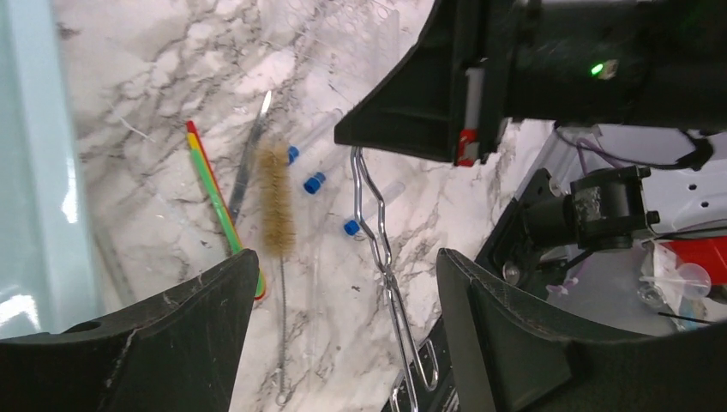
Q1. My fingers vs the tan-bristled brush: how far apart, left to right?
A1. 6.0 centimeters to the left, approximately.

Q2. What is the depth gap between the gripper fingertips and the tan-bristled brush, along the approach direction only?
A2. About 9.2 centimeters, forward only.

